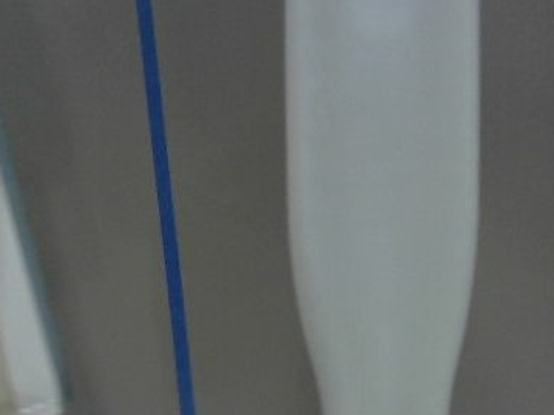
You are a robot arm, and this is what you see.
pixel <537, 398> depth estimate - 38.7 centimeters
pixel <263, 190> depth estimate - 42.7 centimeters
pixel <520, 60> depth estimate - 39.6 centimeters
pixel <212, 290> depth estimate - 43.3 centimeters
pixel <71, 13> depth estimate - 45.9 centimeters
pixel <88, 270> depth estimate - 45.1 centimeters
